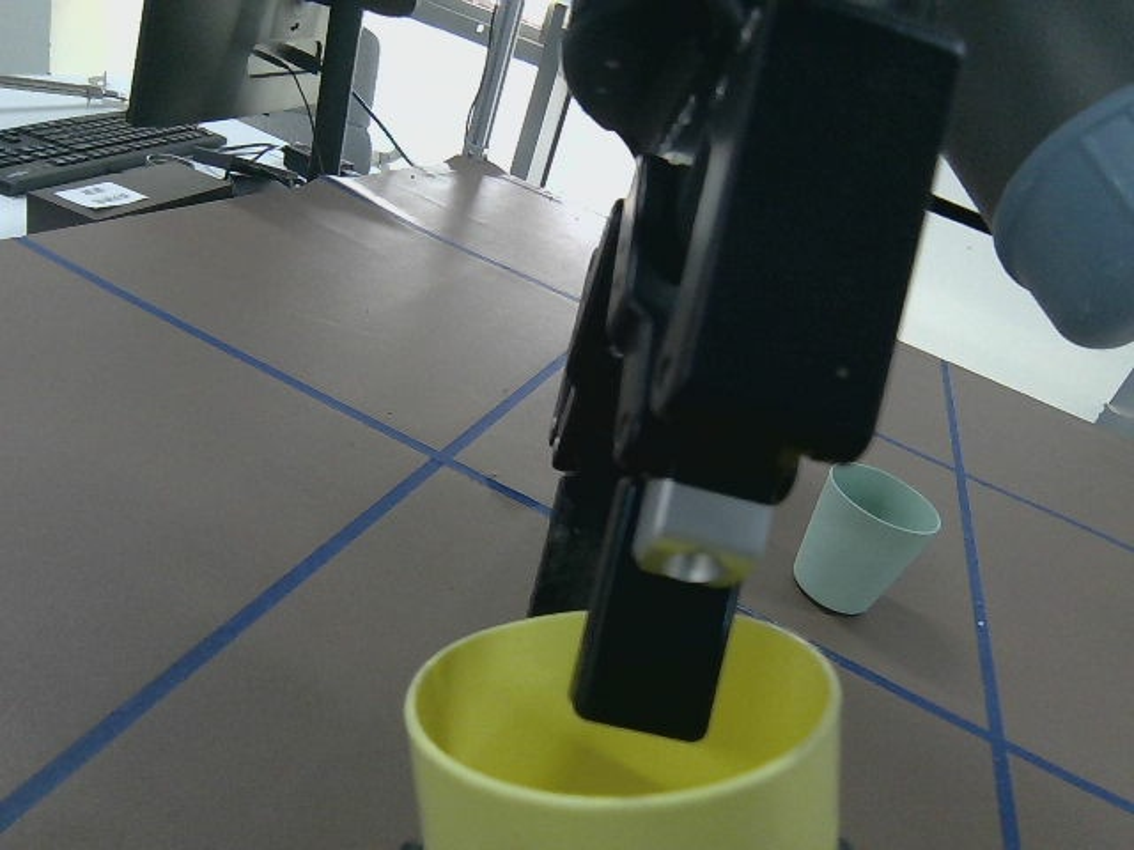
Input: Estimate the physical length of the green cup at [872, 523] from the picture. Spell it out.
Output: ten centimetres
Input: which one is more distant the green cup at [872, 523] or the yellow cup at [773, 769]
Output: the green cup
